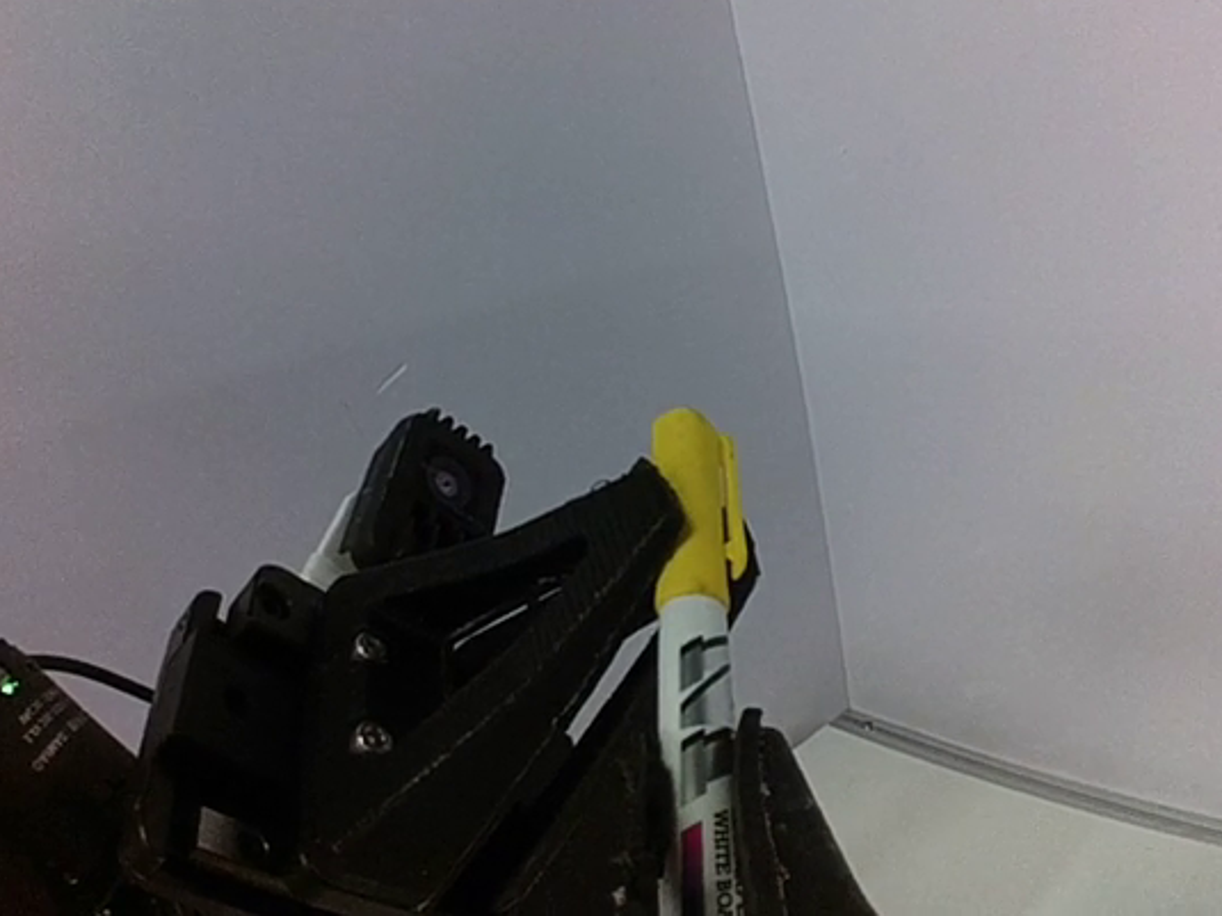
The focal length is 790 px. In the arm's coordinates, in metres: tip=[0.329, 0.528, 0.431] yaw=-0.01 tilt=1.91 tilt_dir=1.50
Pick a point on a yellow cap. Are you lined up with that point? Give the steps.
Yellow cap: at (700, 492)
Going straight down, the gripper lands at: (712, 760)
Offset right in the image: about 0.004 m
Offset up in the image: about 0.042 m
Image right, in the arm's axes = (cos(yaw), sin(yaw)) = (cos(-0.01), sin(-0.01)) = (1.000, -0.010)
Image up, in the arm's axes = (-sin(yaw), cos(yaw)) = (0.010, 1.000)
Move = offset right * image right + offset up * image up = 0.004 * (1.000, -0.010) + 0.042 * (0.010, 1.000) = (0.004, 0.042) m
Target = tip + move = (0.329, 0.528) + (0.004, 0.042) = (0.333, 0.570) m
Distance to move = sqrt(0.004^2 + 0.042^2) = 0.042 m
Lined up (within 0.02 m)? 0.042 >= 0.02, so no
